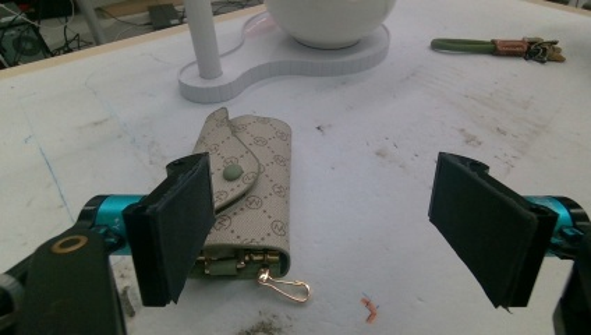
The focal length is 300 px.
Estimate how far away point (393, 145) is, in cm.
22.6
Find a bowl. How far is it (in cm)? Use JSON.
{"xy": [326, 24], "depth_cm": 27.2}
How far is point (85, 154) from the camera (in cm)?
21.0
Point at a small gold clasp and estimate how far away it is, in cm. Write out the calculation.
Position in the image: (265, 278)
Opposite edges: (258, 276), (309, 295)
Span in pixels = √((309 - 258)² + (295 - 276)²) = 54 px
Actual span ≈ 2.6 cm
Depth = focal length × actual span / span in pixels = 300 × 2.6 / 54 = 14.4 cm
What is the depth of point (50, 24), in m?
1.546
